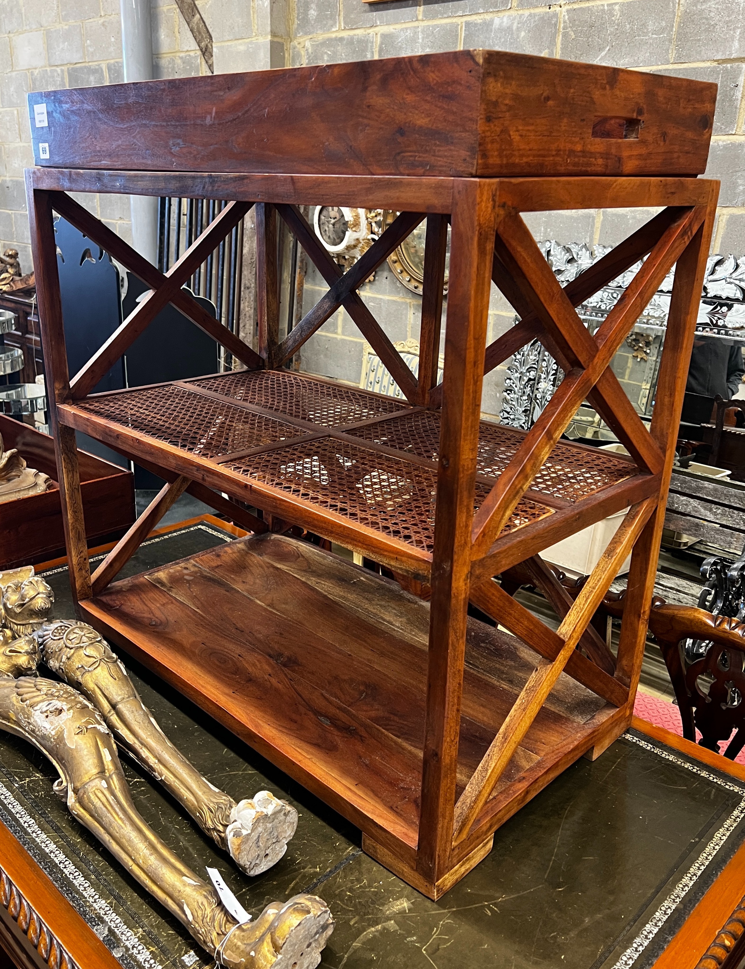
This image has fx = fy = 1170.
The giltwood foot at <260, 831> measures 0.09 meters across.
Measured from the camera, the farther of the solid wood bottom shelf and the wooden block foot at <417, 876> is the solid wood bottom shelf.
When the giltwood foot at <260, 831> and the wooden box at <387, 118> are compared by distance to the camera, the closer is the wooden box.
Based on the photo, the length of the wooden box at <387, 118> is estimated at 0.66 meters.
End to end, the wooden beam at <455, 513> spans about 0.68 meters.
